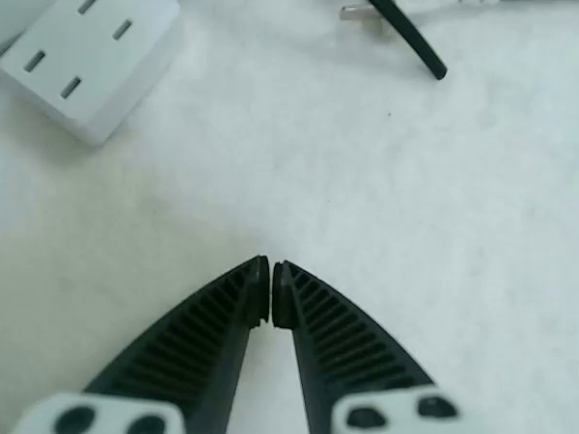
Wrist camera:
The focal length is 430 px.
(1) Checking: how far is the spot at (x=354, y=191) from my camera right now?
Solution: 7in
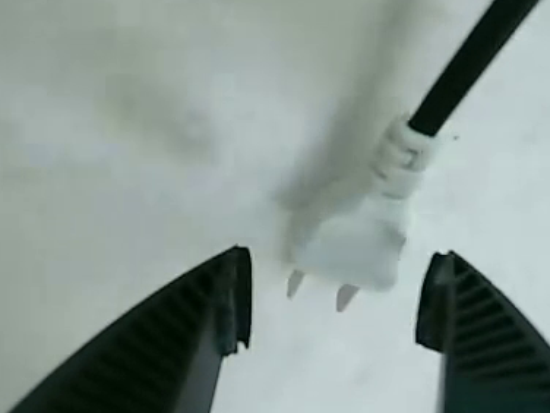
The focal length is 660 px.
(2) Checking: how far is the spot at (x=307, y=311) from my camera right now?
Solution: 6in
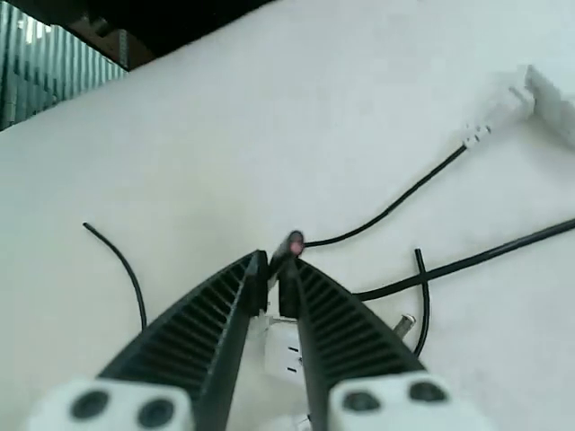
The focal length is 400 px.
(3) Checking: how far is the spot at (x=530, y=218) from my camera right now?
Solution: 9in
